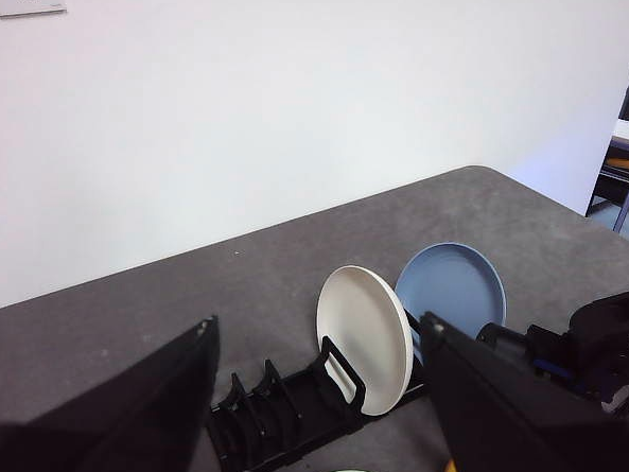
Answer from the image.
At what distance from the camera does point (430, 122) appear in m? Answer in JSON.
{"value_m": 1.130}
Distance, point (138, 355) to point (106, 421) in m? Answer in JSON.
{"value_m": 0.746}
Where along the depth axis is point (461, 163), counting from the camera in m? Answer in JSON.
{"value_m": 1.260}
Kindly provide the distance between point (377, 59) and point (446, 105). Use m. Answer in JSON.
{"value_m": 0.243}
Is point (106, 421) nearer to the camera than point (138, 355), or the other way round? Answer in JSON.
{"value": "point (106, 421)"}
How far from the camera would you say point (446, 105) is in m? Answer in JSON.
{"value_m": 1.125}
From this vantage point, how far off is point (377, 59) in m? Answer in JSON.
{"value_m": 0.972}
